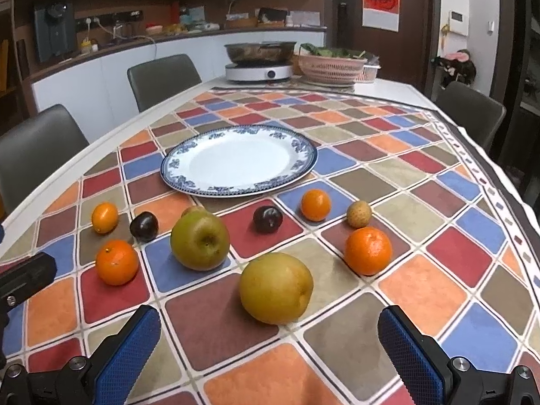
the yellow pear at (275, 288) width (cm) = 4.7
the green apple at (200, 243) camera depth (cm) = 19.5
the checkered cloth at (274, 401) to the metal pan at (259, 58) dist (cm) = 89.9
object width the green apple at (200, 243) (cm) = 4.9
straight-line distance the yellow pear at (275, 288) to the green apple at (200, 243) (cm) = 7.1
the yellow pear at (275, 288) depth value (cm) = 15.7
